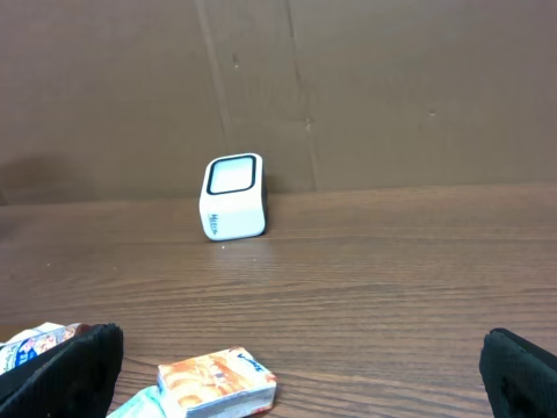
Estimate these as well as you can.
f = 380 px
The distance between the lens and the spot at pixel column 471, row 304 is 13.4 inches.
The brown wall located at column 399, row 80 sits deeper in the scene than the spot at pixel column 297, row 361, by 8.1 inches.
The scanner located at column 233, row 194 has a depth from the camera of 20.7 inches.
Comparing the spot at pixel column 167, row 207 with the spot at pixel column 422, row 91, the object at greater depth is the spot at pixel column 167, row 207.
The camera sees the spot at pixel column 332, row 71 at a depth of 21.8 inches.
